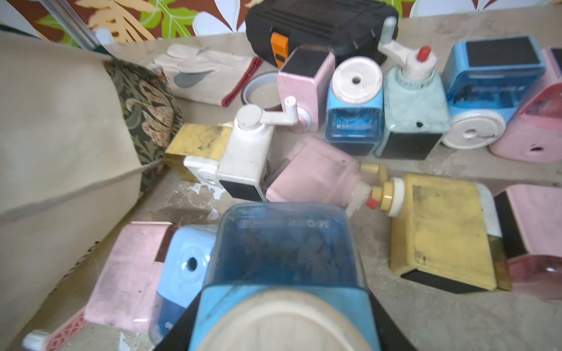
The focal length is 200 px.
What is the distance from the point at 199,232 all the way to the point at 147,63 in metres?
0.510

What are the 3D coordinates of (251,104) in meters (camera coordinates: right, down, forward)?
(-0.029, -0.067, 0.202)

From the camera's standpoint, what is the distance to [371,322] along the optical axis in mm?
63

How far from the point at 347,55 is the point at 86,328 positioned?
40.7cm

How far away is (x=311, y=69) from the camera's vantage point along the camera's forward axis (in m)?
0.217

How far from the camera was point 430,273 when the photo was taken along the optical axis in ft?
0.453

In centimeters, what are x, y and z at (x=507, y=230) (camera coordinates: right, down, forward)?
(16.3, 3.7, 14.0)

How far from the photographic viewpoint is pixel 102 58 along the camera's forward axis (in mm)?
192

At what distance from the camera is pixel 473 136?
201 millimetres

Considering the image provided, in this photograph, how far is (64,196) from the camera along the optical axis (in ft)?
0.514

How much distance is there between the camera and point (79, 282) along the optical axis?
0.736 ft

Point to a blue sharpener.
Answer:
[283, 252]

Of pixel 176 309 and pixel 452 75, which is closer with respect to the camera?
pixel 176 309

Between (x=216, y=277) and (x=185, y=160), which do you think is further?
(x=185, y=160)

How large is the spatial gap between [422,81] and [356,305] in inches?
8.22

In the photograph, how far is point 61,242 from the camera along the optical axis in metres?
0.169

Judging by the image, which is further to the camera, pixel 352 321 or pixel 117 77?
pixel 117 77

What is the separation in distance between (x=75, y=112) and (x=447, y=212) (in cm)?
31.9
